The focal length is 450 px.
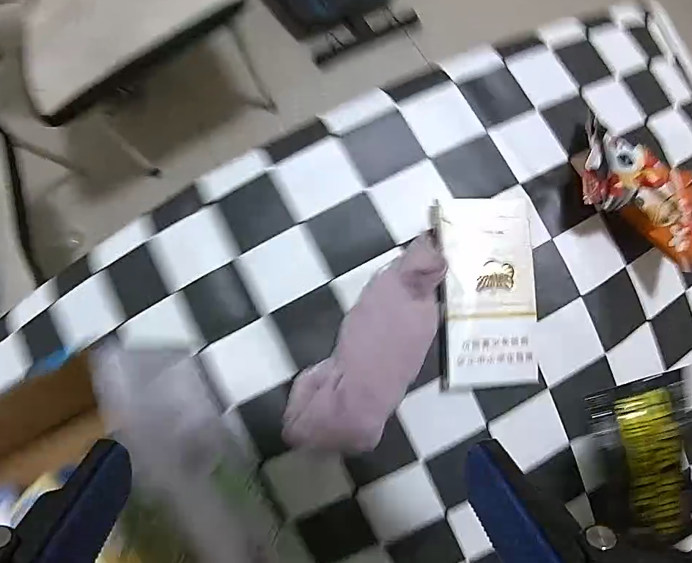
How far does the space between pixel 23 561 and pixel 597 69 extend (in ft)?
1.232

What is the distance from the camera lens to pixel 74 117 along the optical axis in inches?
26.13

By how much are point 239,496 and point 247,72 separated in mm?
1094

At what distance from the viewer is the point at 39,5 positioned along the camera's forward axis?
652mm

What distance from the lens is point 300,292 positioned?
247 mm

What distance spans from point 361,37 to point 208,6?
0.513m

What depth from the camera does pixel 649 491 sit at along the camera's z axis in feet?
0.624

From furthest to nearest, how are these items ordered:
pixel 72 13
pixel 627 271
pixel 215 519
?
pixel 72 13, pixel 627 271, pixel 215 519

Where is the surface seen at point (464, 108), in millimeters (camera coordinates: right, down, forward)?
(75, -107, 258)

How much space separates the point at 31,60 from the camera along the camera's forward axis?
629 millimetres

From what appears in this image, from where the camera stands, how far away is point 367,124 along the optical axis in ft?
0.849

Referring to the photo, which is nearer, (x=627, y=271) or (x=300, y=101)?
(x=627, y=271)

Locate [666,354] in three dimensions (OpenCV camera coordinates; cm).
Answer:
(20.9, 4.1, 23.3)

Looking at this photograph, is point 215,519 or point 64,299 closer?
point 215,519

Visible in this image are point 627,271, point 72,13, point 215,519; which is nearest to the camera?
point 215,519

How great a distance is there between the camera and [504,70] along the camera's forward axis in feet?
0.855

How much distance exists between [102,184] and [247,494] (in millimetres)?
1073

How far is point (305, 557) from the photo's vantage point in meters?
0.225

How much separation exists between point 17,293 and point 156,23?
0.509 metres

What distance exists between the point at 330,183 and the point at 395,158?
0.040 m

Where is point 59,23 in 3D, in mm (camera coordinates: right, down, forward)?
(-537, -526, 642)

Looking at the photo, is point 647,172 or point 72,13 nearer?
point 647,172

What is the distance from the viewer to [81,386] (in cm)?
20.0
